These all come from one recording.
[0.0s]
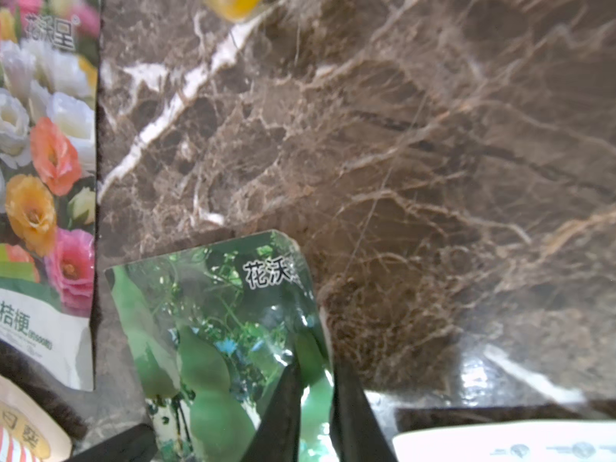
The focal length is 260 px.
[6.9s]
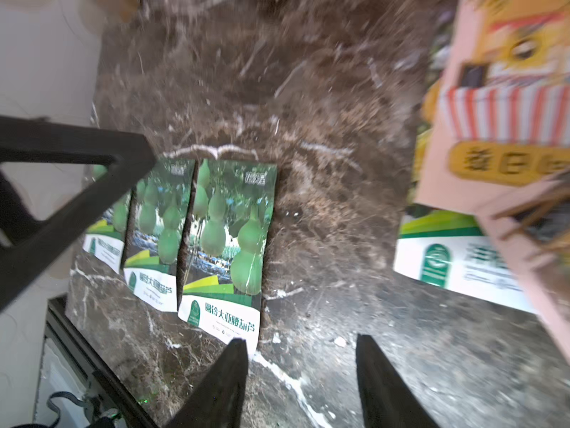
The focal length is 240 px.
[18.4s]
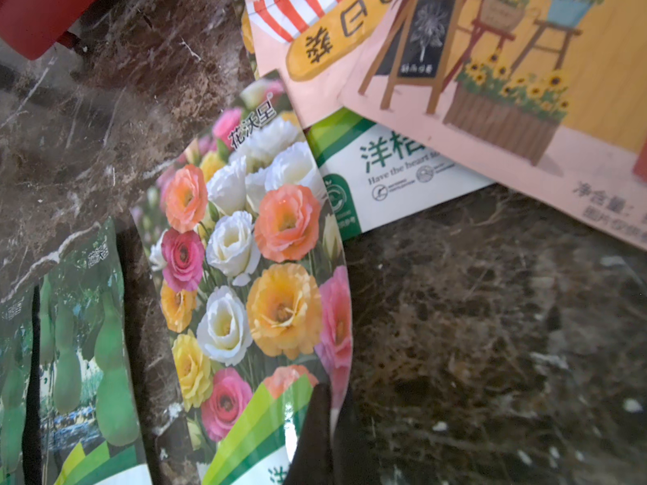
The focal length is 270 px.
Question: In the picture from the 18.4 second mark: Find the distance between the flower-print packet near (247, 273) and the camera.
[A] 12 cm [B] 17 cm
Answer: A

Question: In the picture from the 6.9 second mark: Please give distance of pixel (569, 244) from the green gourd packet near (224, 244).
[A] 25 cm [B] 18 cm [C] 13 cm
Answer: A

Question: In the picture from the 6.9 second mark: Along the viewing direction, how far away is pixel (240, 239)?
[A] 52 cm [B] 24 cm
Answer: B

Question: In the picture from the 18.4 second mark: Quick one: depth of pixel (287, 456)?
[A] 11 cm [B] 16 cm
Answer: A

